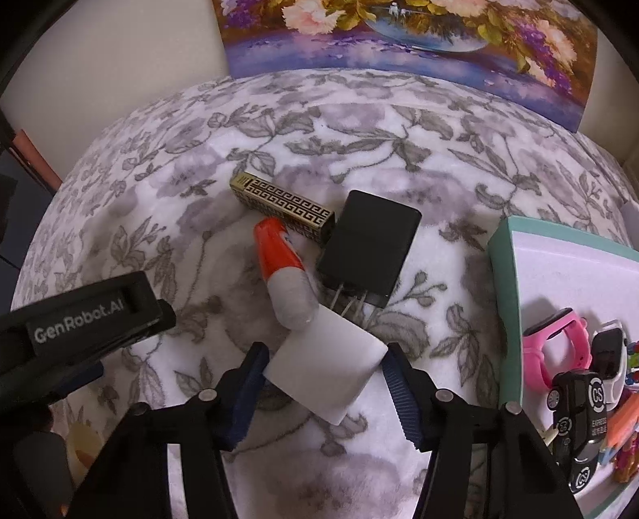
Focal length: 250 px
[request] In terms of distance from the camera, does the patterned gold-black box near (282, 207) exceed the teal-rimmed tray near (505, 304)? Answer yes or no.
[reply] Yes.
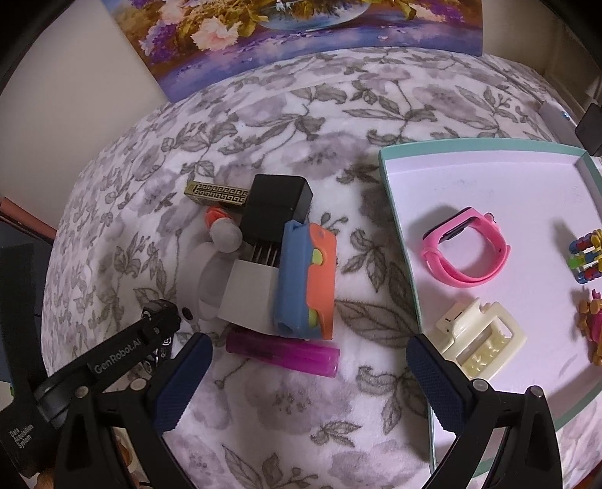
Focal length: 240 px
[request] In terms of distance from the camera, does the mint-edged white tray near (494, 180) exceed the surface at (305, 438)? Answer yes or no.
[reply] Yes.
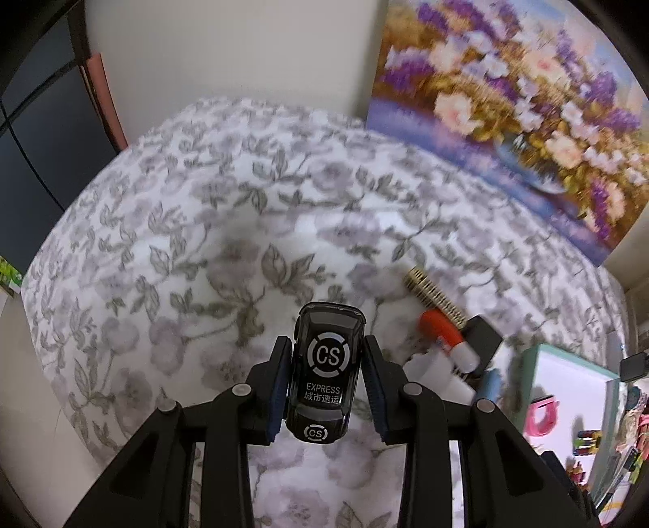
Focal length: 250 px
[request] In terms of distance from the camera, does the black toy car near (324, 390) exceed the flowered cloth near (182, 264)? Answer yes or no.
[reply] No.
